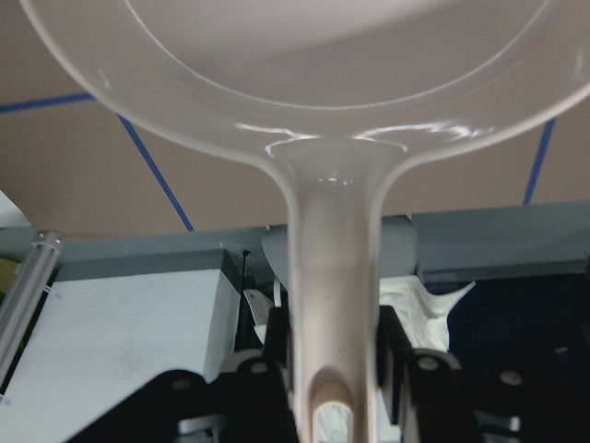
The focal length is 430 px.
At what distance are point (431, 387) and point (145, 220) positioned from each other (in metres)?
0.606

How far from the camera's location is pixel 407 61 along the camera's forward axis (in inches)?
7.26

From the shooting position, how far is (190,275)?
1.742 meters

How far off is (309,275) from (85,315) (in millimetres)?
1795

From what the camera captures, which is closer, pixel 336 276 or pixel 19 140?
pixel 336 276

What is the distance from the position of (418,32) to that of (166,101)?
4.22 inches

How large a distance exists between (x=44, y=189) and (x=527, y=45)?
61.4 centimetres

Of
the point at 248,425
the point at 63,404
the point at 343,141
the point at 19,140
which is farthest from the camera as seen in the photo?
the point at 63,404

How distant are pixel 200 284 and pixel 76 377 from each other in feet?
1.725

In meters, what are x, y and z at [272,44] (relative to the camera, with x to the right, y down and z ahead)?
(-0.013, -0.075, 0.184)

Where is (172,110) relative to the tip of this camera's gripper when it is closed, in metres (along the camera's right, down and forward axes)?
(-0.060, -0.080, 0.004)

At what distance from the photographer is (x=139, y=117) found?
0.148m

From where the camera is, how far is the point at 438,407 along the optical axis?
8.3 cm

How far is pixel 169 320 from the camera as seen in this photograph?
1617 mm

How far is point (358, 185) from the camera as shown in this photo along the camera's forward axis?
0.490 feet

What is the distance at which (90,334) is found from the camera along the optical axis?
1620 millimetres

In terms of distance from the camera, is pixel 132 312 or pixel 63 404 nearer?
pixel 63 404

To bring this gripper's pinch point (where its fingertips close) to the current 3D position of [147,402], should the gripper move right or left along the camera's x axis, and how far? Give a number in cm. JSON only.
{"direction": "left", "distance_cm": 4.5}

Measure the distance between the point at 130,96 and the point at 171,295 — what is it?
1635 millimetres

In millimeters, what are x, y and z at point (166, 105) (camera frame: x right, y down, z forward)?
(-52, -43, 163)

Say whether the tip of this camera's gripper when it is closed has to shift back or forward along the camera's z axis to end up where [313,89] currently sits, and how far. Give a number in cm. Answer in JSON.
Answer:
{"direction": "forward", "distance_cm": 2.9}

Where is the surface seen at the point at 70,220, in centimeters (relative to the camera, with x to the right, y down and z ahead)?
(-34.9, 0.0, 64.7)

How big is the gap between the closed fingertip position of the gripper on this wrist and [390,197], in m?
0.448

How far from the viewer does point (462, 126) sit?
0.533 ft

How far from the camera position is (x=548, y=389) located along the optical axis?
0.098 meters

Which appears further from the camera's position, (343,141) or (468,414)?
(343,141)

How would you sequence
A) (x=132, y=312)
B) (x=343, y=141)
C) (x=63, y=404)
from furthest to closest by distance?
(x=132, y=312) > (x=63, y=404) > (x=343, y=141)
